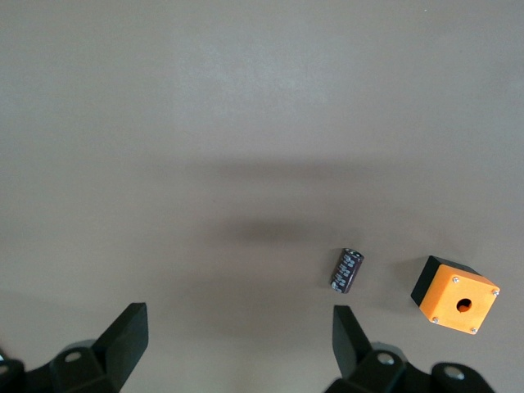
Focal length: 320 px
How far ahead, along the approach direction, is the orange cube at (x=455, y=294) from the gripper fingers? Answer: 9.9 inches
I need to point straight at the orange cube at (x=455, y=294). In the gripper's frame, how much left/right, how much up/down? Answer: 10.8 inches right, 4.0 inches down
